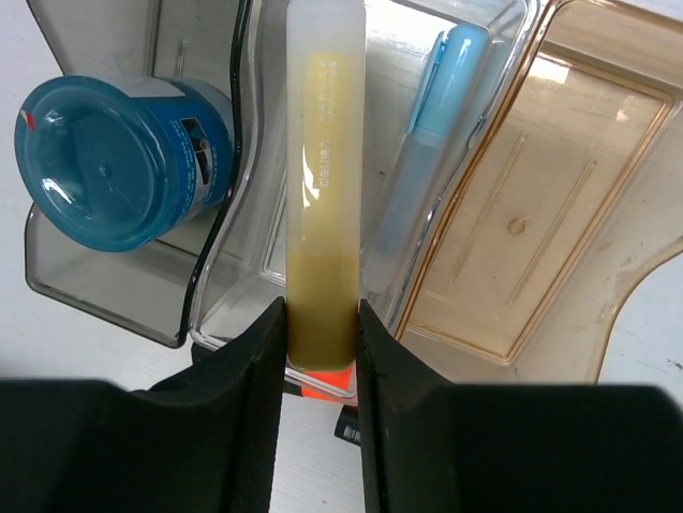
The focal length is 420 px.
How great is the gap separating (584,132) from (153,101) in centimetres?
17.4

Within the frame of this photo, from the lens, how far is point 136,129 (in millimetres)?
143

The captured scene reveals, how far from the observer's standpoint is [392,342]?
10.4 centimetres

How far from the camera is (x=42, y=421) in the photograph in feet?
0.108

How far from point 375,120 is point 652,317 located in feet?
0.542

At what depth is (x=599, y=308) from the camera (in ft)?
0.679

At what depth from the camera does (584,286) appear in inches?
8.03

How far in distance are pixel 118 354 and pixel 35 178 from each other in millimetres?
168

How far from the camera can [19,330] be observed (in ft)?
0.972

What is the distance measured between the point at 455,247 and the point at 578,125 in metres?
0.075

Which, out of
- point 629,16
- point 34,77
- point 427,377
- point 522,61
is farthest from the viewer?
point 34,77

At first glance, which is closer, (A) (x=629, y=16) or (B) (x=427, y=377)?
(B) (x=427, y=377)

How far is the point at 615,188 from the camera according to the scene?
0.605ft

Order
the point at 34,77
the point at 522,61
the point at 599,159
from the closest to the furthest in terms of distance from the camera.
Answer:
the point at 522,61
the point at 599,159
the point at 34,77

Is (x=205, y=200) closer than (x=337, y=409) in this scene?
Yes

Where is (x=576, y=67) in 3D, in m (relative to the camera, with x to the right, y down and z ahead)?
(0.096, -0.077, 0.170)

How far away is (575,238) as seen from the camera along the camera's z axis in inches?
7.73

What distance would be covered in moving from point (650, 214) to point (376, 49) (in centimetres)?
14.2

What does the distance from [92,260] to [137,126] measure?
0.334ft

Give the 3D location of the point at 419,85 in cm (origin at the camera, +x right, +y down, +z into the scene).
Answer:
(3.2, -7.0, 17.2)

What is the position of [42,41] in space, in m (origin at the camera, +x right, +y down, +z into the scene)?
(-0.151, -0.109, 0.212)

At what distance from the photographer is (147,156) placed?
14.5 cm

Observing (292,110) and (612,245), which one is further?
(612,245)
